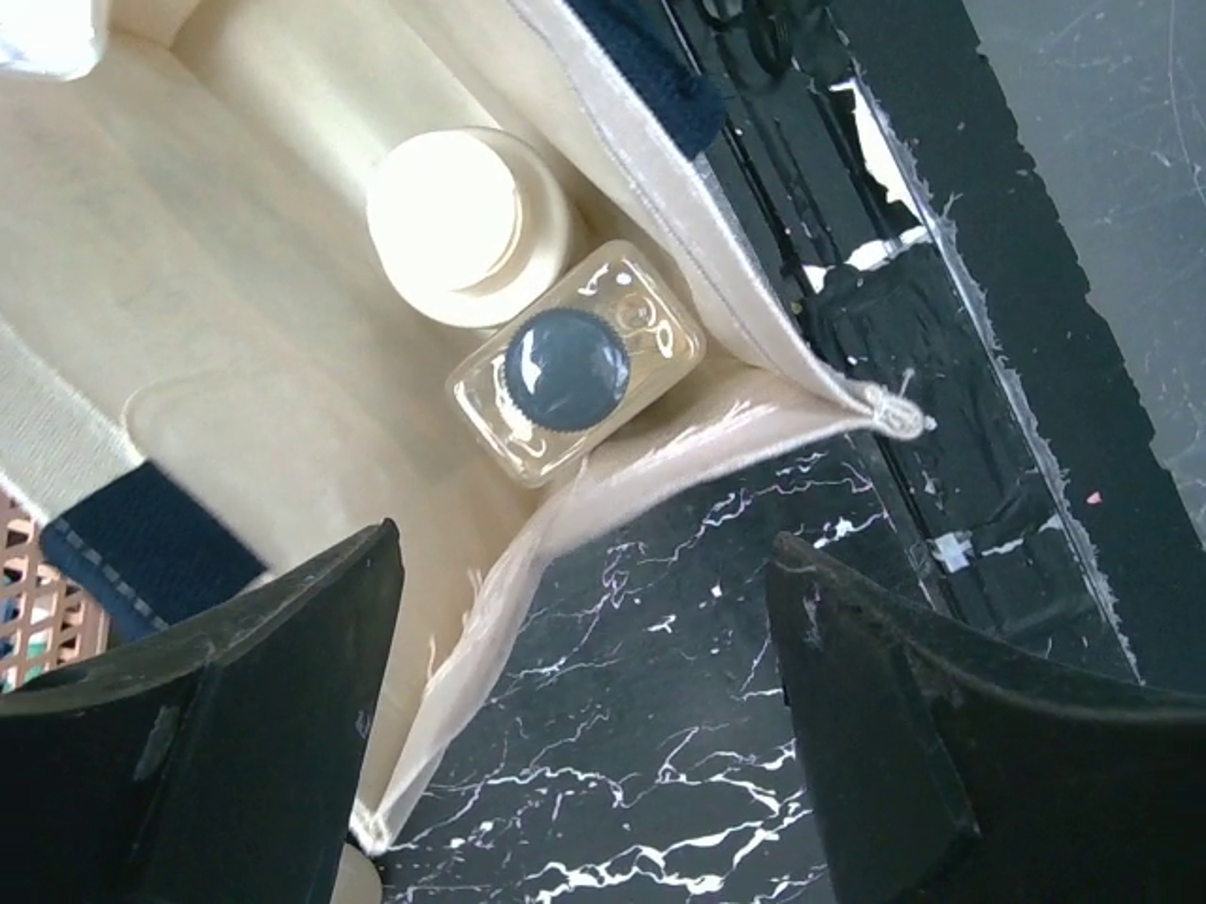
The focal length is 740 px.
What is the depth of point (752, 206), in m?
0.367
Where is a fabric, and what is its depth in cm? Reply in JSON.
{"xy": [157, 560], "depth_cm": 16.1}
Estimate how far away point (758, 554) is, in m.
0.392
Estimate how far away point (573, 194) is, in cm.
27.2
